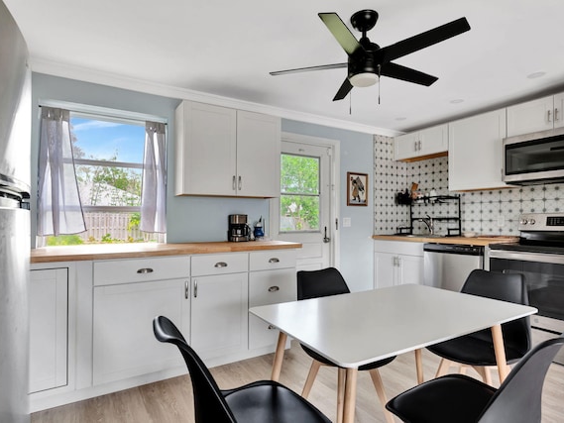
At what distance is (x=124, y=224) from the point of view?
122 inches

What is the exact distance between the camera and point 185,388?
7.84 feet

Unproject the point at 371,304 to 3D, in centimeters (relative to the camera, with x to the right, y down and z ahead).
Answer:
(47, 49, 181)

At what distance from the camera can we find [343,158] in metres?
4.19

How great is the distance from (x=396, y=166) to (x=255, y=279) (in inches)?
111

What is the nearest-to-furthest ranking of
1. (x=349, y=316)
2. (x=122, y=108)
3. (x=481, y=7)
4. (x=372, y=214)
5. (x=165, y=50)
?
(x=349, y=316), (x=481, y=7), (x=165, y=50), (x=122, y=108), (x=372, y=214)

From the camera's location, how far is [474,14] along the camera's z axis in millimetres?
1964

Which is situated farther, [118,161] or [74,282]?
[118,161]

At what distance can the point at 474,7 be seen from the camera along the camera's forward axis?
1.90 meters

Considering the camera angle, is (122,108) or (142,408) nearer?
(142,408)

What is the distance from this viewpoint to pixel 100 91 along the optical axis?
284 cm

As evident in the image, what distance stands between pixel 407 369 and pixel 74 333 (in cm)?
238

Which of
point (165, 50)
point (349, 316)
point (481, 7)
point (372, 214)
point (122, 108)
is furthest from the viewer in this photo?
point (372, 214)

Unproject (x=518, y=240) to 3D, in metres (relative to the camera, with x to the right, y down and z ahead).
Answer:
(2.35, 0.29, 3.37)

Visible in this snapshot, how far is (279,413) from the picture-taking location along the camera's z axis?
1283 mm

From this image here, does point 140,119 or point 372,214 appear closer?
point 140,119

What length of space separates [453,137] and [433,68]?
136 cm

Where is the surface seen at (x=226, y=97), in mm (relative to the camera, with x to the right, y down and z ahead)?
(-540, -1111, 3353)

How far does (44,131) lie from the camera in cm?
267

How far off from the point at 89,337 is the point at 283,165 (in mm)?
2428

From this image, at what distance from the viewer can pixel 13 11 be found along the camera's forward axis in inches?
78.6

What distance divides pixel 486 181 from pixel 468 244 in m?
0.69

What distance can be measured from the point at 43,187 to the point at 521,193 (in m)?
4.41
